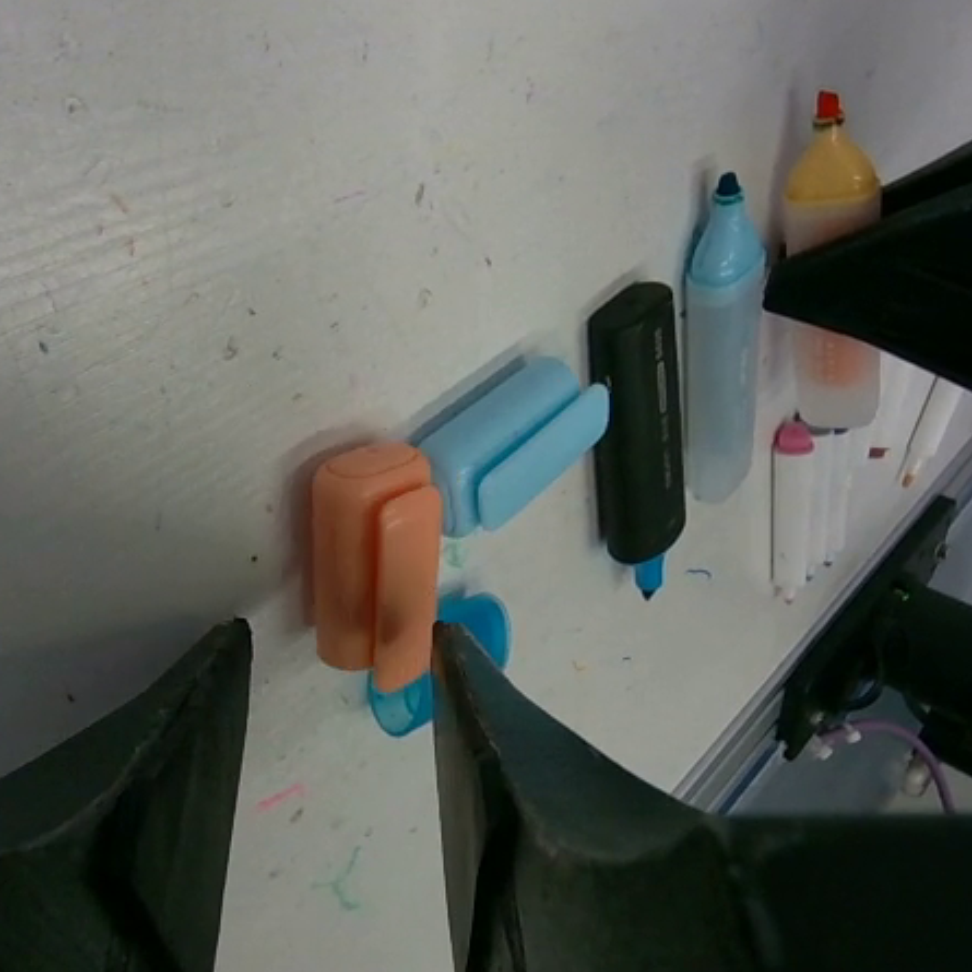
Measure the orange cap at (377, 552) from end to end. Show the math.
Physical size ≈ 4.7 cm
Edge pixels: (375, 446), (381, 689)
Apparent size = √((381 - 375)² + (689 - 446)²) = 243 px
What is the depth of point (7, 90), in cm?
9.7
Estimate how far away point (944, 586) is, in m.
0.689
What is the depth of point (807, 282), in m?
0.229
